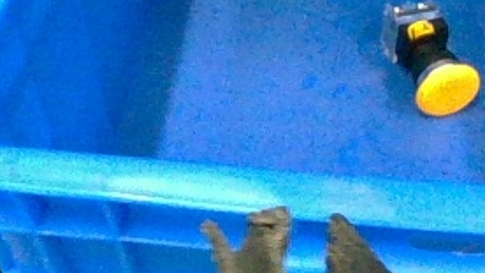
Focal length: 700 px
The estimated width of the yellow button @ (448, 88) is 3.9 centimetres.
